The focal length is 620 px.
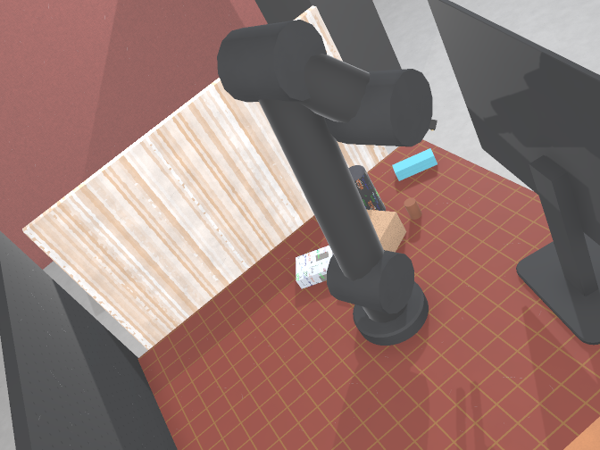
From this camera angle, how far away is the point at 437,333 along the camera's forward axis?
45.22 inches

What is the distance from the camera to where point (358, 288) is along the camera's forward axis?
3.626ft

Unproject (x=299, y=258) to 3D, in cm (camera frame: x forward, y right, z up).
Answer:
(142.0, -0.1, -7.6)

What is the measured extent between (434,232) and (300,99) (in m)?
0.566

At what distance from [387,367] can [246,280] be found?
47.1 centimetres

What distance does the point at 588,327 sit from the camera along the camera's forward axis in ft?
3.330

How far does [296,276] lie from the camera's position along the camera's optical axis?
138.2cm

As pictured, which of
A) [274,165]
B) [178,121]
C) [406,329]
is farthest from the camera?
[274,165]

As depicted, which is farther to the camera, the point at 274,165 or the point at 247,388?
the point at 274,165

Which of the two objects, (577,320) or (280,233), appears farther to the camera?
(280,233)

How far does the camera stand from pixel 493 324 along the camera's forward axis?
110.9 centimetres

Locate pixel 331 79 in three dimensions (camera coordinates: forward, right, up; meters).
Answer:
(0.881, 0.045, 0.206)

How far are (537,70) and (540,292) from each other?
1.470 ft

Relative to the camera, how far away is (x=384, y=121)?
0.872 m

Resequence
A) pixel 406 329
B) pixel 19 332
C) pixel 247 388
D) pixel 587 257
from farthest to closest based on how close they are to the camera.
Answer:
1. pixel 247 388
2. pixel 406 329
3. pixel 587 257
4. pixel 19 332

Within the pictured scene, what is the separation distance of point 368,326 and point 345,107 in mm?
467

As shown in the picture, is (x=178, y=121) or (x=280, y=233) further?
(x=280, y=233)

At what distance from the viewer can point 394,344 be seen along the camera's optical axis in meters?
1.168

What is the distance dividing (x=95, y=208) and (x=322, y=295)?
61.3 centimetres

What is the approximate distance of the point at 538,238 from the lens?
1.193 m

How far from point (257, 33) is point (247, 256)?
3.288 ft

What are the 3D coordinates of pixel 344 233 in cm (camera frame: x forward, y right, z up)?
(104.0, 7.3, -1.4)

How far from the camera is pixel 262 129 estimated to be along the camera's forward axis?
65.01 inches
